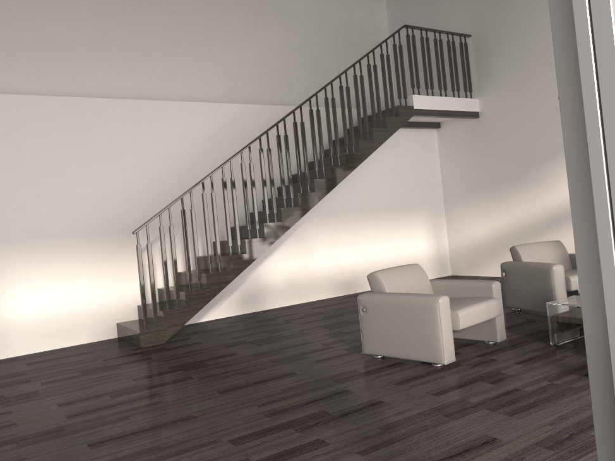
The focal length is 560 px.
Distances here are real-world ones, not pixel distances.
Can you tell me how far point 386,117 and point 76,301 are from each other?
16.1ft

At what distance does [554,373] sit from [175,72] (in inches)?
272

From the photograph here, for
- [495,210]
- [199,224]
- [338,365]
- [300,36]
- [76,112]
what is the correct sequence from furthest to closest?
[300,36] → [495,210] → [199,224] → [76,112] → [338,365]

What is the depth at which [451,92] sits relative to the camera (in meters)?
9.79

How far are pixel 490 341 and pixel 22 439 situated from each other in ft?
11.9

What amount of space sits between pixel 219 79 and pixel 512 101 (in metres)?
4.69

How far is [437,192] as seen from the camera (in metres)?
10.1

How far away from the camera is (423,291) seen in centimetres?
504

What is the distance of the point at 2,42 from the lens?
7.30 metres

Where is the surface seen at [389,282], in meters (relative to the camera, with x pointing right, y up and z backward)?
(0.71, -0.44, -4.81)

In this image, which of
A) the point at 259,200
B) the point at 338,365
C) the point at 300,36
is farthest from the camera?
the point at 300,36

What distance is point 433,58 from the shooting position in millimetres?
10074

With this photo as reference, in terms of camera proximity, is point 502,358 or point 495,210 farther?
point 495,210

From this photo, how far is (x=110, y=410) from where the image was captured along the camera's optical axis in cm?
397

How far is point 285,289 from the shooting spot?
8316mm

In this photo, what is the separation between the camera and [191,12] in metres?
8.75

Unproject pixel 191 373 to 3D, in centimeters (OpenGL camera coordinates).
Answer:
(-99, -122, -481)

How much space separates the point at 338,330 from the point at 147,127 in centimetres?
364

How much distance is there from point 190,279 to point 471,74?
5.99 meters

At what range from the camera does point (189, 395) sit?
4.17 m

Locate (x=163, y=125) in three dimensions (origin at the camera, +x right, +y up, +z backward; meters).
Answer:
(-1.91, 1.39, -7.40)

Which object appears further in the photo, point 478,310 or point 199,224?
point 199,224

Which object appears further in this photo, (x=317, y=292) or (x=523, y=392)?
(x=317, y=292)
